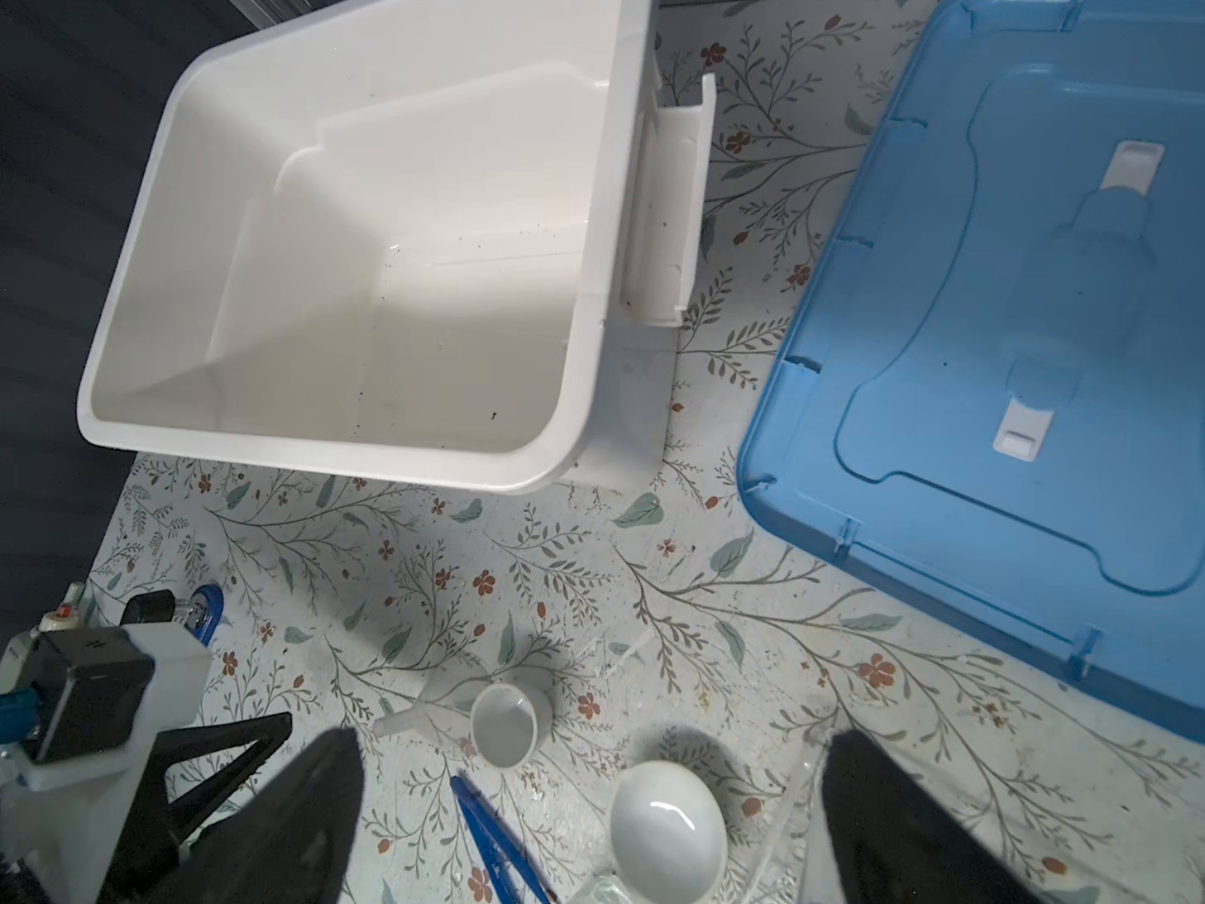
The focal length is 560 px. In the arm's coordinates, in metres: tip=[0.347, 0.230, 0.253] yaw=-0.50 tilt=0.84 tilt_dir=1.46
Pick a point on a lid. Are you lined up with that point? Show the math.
Lid: pixel (1083, 427)
Spot straight below the gripper: (758, 666)
Error right in the picture ≈ 0.163 m
Error up in the picture ≈ 0.105 m
Picture right, in the arm's axes = (cos(yaw), sin(yaw)) = (cos(-0.50), sin(-0.50)) = (0.878, -0.479)
Picture up, in the arm's axes = (-sin(yaw), cos(yaw)) = (0.479, 0.878)
Move = error right * picture right + error up * picture up = 0.163 * (0.878, -0.479) + 0.105 * (0.479, 0.878) = (0.193, 0.014) m
New position = tip + move = (0.347, 0.230) + (0.193, 0.014) = (0.540, 0.244) m
Distance to move = sqrt(0.193^2 + 0.014^2) = 0.194 m
Lined up (within 0.02 m)? 0.194 >= 0.02, so no
